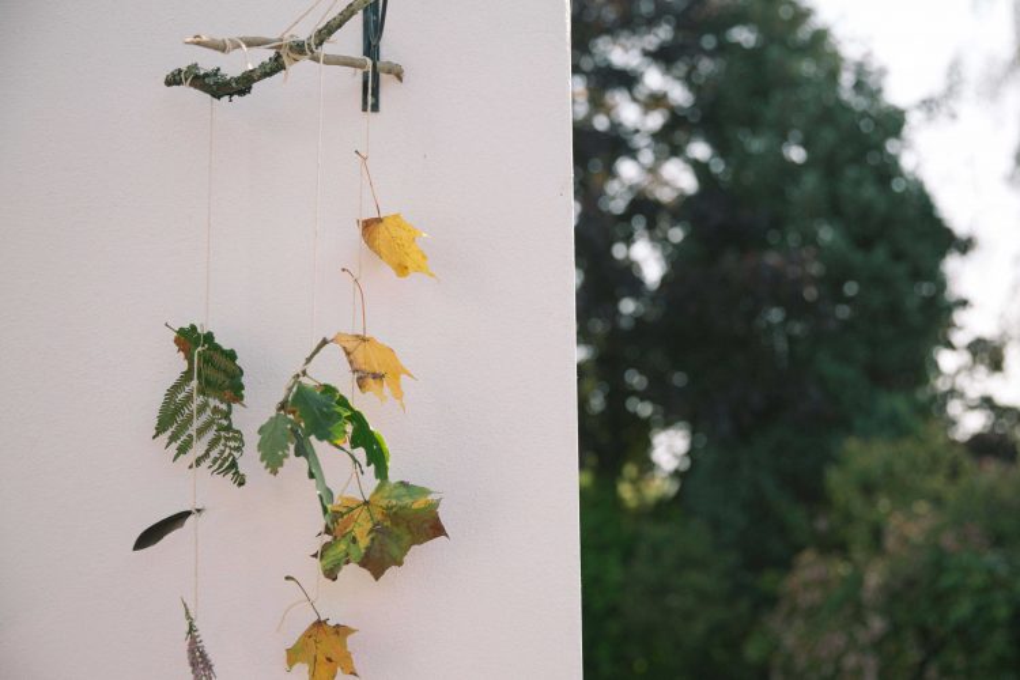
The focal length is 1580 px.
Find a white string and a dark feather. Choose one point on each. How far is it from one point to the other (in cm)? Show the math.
White string: at (313, 283), depth ≈ 156.9 cm
Dark feather: at (162, 529), depth ≈ 148.8 cm
Difference across the image ≈ 26.9 cm
Depth difference = 156.9 − 148.8 = 8.1 cm
Distance = √(difference across the image² + depth difference²) = √(26.9² + 8.1²) = 28.1 cm
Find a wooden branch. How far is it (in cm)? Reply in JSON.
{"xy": [276, 46], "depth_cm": 152.3}
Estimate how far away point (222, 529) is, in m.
1.537
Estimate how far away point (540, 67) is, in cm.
162.1
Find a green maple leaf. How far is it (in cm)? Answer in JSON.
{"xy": [380, 528], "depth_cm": 148.6}
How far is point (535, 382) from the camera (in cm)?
158.0
